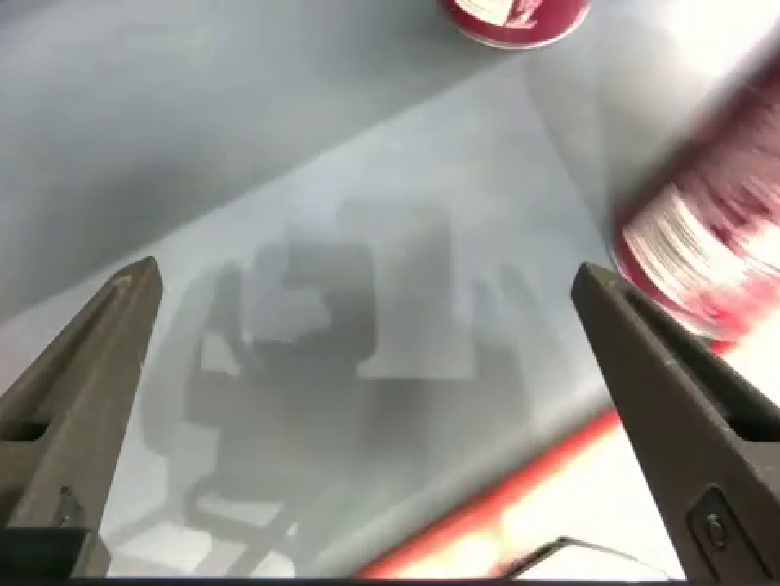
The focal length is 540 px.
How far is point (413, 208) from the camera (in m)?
0.215
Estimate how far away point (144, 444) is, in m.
0.188
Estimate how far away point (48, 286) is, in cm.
21.4
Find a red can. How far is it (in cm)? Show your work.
Location: (521, 30)
Edge pixels: (456, 24), (580, 24)
Size in pixels = 580 - 456 = 124 px
Physical size ~ 5.1 cm
Distance = focal length * physical size / size in pixels = 540 * 5.1 / 124 = 22.2 cm
